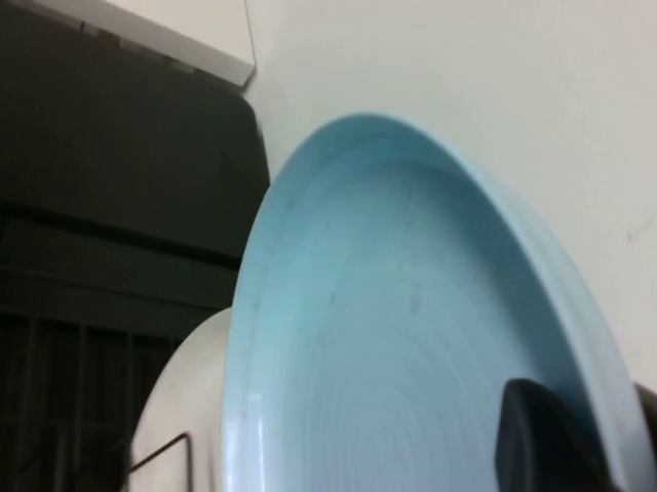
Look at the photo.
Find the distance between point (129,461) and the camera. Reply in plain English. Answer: Looks like 36.2 cm.
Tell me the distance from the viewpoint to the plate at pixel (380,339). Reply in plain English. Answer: I'd say 21.0 cm.
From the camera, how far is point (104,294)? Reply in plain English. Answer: Its depth is about 43.7 cm.
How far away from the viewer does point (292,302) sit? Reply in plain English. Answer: 25.1 cm, roughly.
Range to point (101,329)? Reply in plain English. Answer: Around 41.2 cm.
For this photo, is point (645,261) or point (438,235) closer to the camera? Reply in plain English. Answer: I'd say point (438,235).
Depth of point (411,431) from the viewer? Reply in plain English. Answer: That's 19.6 cm.
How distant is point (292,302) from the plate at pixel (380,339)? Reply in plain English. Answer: About 5.3 cm.
